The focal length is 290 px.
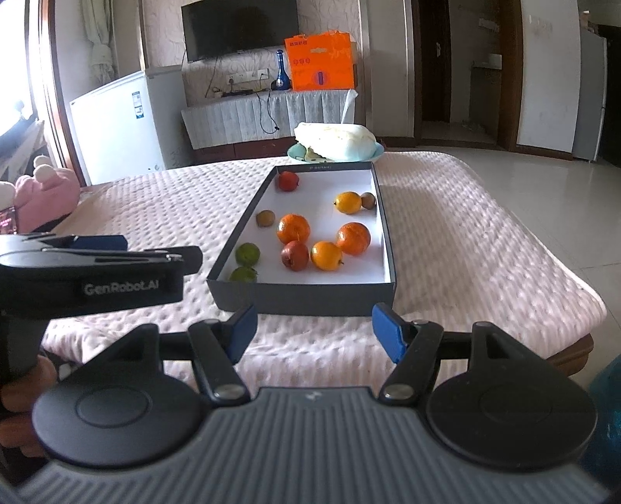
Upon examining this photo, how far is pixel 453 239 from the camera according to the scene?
346 mm

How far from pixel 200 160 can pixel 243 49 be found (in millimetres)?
930

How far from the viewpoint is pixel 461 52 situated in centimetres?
256.3

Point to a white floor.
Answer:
[384, 248]

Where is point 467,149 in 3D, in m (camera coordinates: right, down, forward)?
(1.372, -0.803, 2.245)

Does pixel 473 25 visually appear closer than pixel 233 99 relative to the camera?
No

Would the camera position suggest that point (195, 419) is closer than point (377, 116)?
Yes

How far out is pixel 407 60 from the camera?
1802 millimetres

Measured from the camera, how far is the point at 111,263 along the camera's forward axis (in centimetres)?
9.1

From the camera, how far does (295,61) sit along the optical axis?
1568mm

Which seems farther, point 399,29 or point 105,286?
point 399,29

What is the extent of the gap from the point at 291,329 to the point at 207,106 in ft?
6.37

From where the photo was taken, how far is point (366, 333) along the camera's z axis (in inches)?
9.34

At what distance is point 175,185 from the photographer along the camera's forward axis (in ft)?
1.95

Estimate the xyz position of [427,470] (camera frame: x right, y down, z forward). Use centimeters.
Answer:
(1.9, 3.8, 3.3)

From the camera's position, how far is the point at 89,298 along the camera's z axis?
0.264 ft

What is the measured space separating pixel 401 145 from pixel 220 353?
2.36 meters

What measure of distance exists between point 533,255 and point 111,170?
244.9 centimetres
